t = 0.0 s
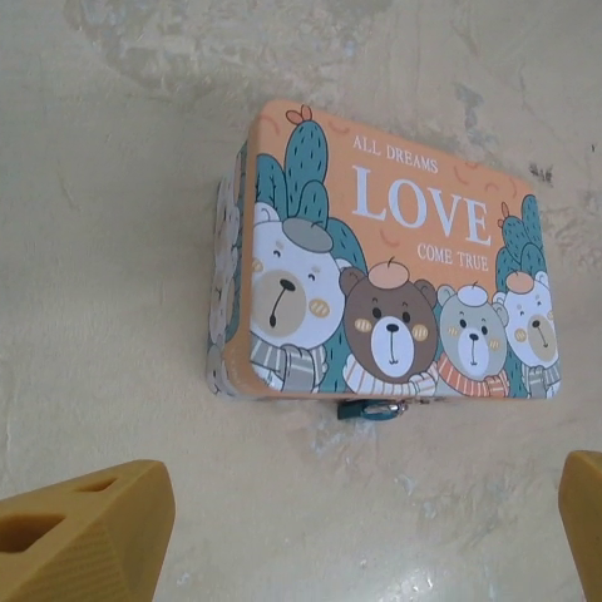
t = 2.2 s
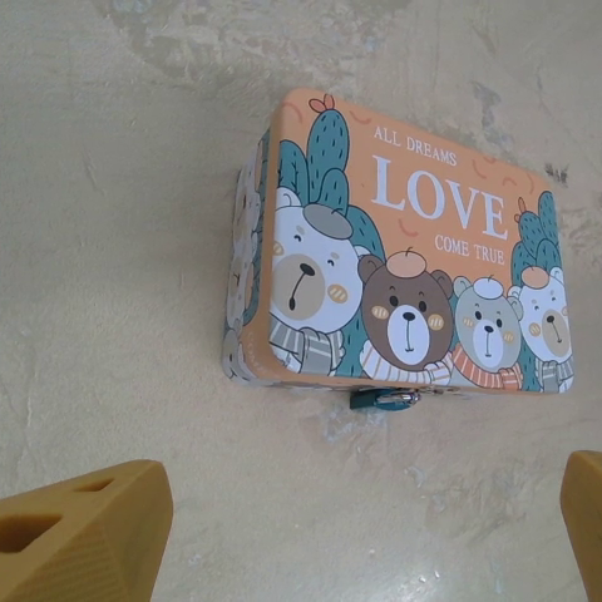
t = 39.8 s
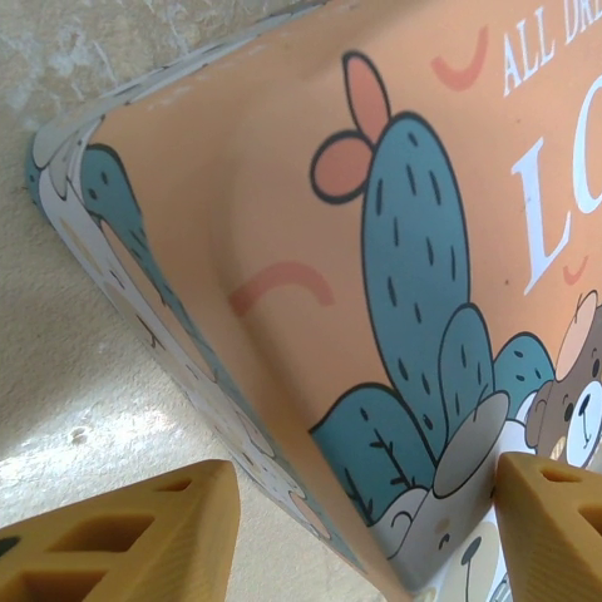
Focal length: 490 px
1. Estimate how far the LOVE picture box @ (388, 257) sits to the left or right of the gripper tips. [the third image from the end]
Probably 0.9 cm to the right.
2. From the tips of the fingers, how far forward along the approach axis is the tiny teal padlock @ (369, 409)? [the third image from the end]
13.2 cm in the pointing direction.
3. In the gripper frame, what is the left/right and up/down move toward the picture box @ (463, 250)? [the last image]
About 1.3 cm to the right and 4.7 cm up.
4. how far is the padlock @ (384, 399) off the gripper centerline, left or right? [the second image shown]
Just about 0.9 cm to the right.
